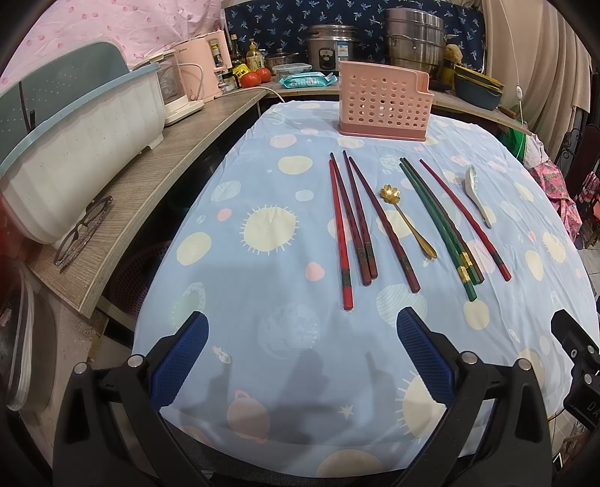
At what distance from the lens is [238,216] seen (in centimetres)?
27.4

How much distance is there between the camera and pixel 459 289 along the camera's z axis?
18.7 cm

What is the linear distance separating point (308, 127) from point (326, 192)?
0.22m

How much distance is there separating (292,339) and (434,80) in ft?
3.52

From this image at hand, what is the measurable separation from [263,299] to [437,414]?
7.21 inches

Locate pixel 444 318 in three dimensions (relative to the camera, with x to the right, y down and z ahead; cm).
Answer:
(13.1, 6.8, 17.1)

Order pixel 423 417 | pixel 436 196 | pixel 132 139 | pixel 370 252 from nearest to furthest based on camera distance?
pixel 423 417 < pixel 370 252 < pixel 436 196 < pixel 132 139

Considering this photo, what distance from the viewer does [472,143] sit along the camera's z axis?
0.40 meters

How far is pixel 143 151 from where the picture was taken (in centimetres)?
37.5

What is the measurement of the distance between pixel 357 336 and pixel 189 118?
61.4 centimetres

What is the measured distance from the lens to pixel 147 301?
210 mm

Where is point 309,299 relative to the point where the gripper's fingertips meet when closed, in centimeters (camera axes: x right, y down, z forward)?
(0.8, 1.5, 6.8)

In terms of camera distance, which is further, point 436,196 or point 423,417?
point 436,196

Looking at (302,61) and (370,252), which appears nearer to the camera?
(370,252)

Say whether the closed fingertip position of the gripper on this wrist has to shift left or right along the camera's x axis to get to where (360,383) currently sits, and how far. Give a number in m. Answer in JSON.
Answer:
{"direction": "right", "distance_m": 0.046}

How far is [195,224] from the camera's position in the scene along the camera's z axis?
27.5 centimetres

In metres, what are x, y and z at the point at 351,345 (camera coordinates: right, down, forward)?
(0.041, 0.082, 0.169)

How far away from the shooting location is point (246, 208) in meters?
0.28

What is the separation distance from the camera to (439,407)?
12.2 cm

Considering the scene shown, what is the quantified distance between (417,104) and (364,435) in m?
0.49

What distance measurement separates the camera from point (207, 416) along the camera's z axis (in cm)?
13.2

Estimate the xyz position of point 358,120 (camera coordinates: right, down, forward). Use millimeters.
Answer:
(109, -230, 380)

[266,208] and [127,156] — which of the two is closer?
[266,208]

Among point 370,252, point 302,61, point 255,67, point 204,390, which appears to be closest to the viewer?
point 204,390

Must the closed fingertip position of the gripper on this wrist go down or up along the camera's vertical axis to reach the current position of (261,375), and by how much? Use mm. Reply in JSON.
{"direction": "down", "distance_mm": 69}

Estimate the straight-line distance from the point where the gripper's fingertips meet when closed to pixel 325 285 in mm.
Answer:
80

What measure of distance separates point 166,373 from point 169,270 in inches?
7.63
